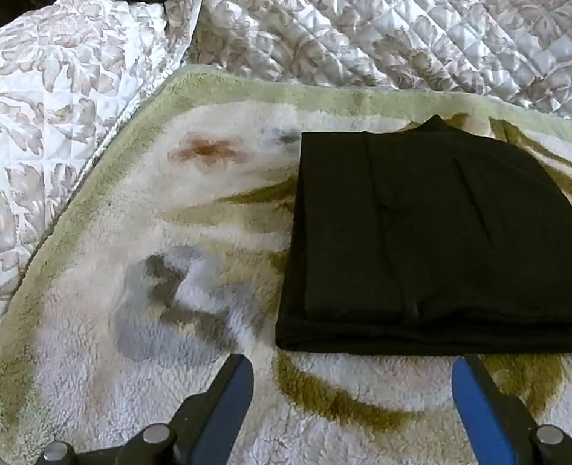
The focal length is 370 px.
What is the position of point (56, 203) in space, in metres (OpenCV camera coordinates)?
(-0.202, -0.028, 0.279)

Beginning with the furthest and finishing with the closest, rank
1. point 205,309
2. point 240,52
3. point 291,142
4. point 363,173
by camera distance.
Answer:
point 240,52 > point 291,142 > point 363,173 > point 205,309

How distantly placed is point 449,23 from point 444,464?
468 mm

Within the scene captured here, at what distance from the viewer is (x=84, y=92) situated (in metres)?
0.307

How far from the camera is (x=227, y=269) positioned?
0.237m

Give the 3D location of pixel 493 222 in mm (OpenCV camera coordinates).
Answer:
(130, -8, 209)

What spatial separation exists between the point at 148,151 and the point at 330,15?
0.907ft

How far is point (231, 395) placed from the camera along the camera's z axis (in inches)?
3.76

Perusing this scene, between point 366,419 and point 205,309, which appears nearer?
point 366,419

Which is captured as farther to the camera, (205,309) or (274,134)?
(274,134)

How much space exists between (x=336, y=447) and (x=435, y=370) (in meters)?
0.068

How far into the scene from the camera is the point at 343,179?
0.253 metres

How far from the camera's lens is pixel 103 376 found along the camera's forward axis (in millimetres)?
186

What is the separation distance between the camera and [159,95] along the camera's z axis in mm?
395

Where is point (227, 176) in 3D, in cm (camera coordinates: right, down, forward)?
(-4.9, -4.7, 30.7)

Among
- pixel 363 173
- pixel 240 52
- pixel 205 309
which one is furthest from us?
pixel 240 52

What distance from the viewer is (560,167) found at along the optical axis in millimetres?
298

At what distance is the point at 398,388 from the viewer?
174 mm

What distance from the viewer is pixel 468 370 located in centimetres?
9.6

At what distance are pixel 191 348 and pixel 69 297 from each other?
0.336ft

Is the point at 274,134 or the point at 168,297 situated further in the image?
the point at 274,134

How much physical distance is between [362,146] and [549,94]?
341 mm

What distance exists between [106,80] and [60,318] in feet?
0.808
